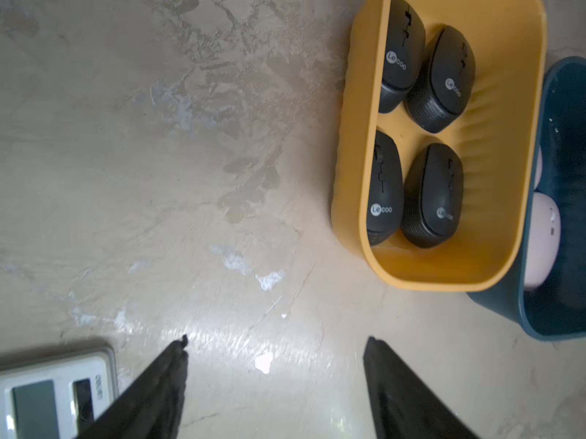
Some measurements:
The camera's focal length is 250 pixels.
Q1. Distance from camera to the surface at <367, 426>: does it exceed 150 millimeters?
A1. Yep.

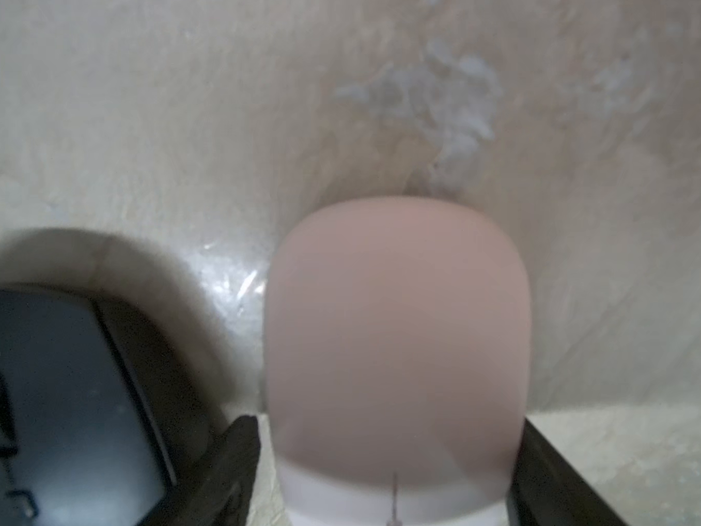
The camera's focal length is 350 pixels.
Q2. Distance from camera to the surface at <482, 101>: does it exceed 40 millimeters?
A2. Yep.

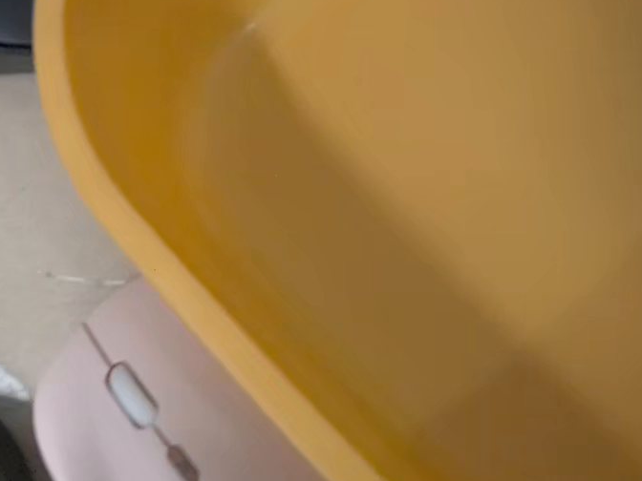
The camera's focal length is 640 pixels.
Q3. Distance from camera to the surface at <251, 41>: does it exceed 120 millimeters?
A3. Yep.

